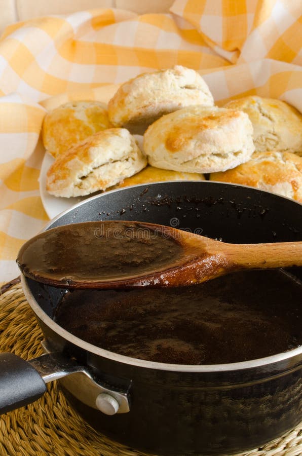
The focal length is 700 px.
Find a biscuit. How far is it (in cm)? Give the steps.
Pixel: (199, 140)
Edge pixels: (143, 144), (252, 135)
Span in the image = sqrt((252 - 143)**2 + (144 - 135)**2) = 109 px
Actual span ~ 7.3 cm
Depth = focal length * actual span / span in the image = 700 * 7.3 / 109 = 46.9 cm
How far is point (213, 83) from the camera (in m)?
0.578
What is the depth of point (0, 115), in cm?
55.1
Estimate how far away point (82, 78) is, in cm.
65.1
